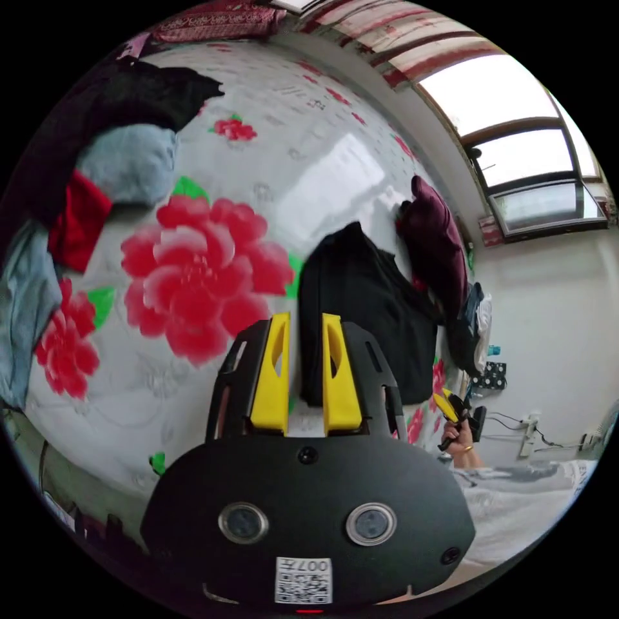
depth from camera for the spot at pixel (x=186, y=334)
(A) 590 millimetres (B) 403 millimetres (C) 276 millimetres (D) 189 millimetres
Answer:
(D)
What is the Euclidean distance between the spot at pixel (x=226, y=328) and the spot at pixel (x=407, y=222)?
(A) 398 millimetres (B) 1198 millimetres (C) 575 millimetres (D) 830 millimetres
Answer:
(C)
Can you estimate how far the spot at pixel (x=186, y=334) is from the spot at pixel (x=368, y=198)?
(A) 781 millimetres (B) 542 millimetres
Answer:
(B)
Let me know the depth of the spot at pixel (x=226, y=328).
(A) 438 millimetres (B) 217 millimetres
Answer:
(B)
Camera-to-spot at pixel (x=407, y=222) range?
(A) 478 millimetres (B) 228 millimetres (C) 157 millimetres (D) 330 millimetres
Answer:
(A)
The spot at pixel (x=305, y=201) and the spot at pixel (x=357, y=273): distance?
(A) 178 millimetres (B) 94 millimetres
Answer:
(A)
